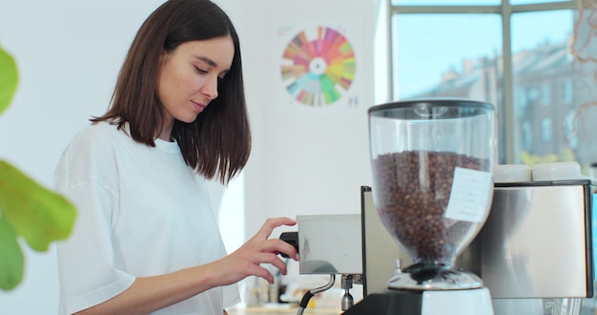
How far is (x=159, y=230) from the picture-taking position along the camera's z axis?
139 centimetres

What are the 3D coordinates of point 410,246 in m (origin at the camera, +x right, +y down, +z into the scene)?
(0.15, 0.12, 0.95)

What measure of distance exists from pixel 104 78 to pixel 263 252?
3.88 feet

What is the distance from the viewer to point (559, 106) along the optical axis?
15.6ft

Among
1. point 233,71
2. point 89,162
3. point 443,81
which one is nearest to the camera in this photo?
point 89,162

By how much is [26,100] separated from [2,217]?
1.74m

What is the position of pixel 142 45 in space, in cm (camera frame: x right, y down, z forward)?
(-32, -23, 145)

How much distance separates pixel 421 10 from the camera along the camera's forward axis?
475 centimetres

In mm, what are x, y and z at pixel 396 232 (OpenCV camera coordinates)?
(130, 100, 949)

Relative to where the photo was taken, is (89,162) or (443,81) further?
(443,81)

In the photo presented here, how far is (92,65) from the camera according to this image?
2145 mm

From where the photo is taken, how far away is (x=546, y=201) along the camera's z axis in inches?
44.1

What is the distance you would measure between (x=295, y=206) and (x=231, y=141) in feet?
8.01

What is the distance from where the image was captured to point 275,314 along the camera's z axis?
10.9 feet

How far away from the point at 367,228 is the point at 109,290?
0.47 metres

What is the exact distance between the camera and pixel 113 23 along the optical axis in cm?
230

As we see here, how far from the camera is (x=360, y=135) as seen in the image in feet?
13.3

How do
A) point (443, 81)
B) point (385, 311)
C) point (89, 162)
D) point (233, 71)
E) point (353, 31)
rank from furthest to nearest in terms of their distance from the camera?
point (443, 81)
point (353, 31)
point (233, 71)
point (89, 162)
point (385, 311)

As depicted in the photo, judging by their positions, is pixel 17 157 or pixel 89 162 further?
pixel 17 157

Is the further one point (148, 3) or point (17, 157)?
point (148, 3)

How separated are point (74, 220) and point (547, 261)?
3.36ft

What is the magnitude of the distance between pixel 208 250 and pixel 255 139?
240cm

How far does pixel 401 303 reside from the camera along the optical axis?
3.05ft
